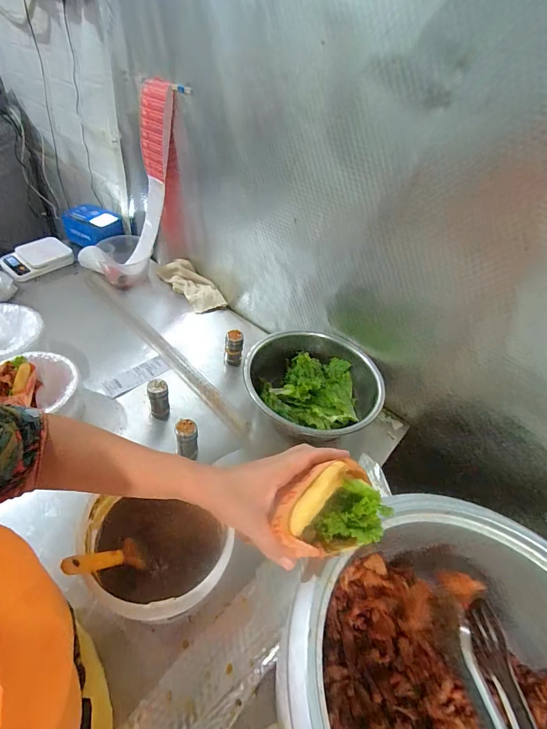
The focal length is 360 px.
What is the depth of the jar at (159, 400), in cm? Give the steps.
Edges: (156, 379), (160, 420)
Actual size ≈ 8.5 cm
Apparent size = √((160 − 156)² + (420 − 379)²) = 41 px
Distance = focal length × actual size / apparent size = 360 × 8.5 / 41 = 74.6 cm
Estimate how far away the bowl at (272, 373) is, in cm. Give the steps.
Edges: (243, 383), (384, 383)
Actual size ≈ 29.8 cm
Apparent size = 384 − 243 = 141 px
Distance = focal length × actual size / apparent size = 360 × 29.8 / 141 = 76.1 cm
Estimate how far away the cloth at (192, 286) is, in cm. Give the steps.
Edges: (168, 263), (216, 309)
Actual size ≈ 19.4 cm
Apparent size = √((216 − 168)² + (309 − 263)²) = 66 px
Distance = focal length × actual size / apparent size = 360 × 19.4 / 66 = 105.8 cm
